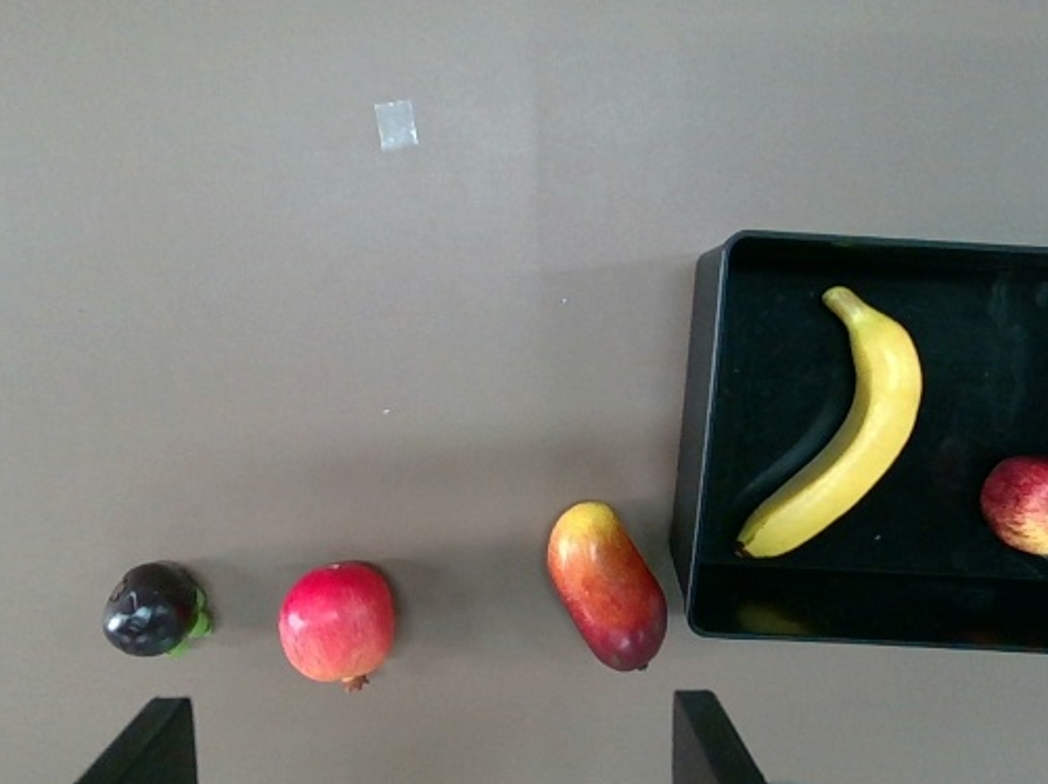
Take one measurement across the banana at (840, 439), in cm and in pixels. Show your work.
Actual span ~ 15.8 cm
Edges: (804, 542), (884, 315)
Span in the image = sqrt((884 - 804)**2 + (542 - 315)**2) = 241 px
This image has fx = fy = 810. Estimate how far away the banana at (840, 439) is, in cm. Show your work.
Depth = focal length * actual span / span in the image = 810 * 15.8 / 241 = 53.1 cm
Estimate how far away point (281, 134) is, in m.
0.53
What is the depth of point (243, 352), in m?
0.56
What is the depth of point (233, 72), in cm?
52.3
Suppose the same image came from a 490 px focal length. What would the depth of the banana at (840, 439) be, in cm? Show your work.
Depth = focal length * actual span / span in the image = 490 * 15.8 / 241 = 32.1 cm
